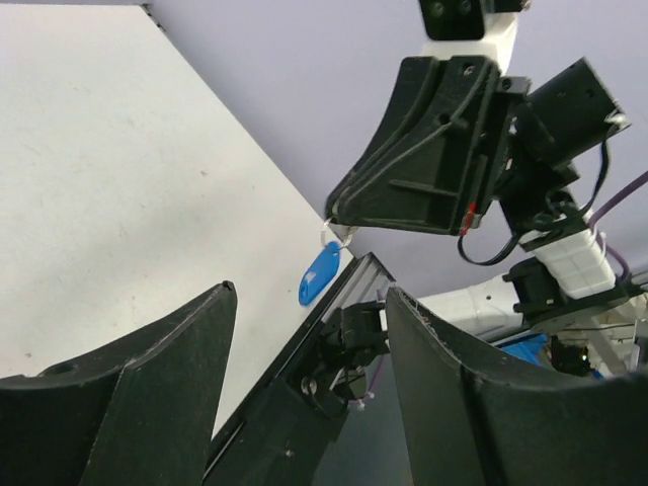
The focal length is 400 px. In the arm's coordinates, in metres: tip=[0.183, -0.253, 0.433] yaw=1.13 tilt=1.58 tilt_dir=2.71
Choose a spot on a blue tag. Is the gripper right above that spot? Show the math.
Blue tag: pixel (325, 267)
Where the gripper would land: (55, 464)
Offset right in the image ≈ 0.032 m
Offset up in the image ≈ 0.045 m
Image right, in the arm's axes = (cos(yaw), sin(yaw)) = (cos(1.13), sin(1.13)) = (0.427, 0.904)
Image up, in the arm's axes = (-sin(yaw), cos(yaw)) = (-0.904, 0.427)
Move = offset right × image right + offset up × image up = 0.032 × (0.427, 0.904) + 0.045 × (-0.904, 0.427) = (-0.027, 0.048) m
Goal = tip + move = (0.183, -0.253) + (-0.027, 0.048) = (0.156, -0.205) m
Distance to move = √((-0.027)² + 0.048²) = 0.055 m
Lined up (within 0.02 m)? 0.055 ≥ 0.02, so no
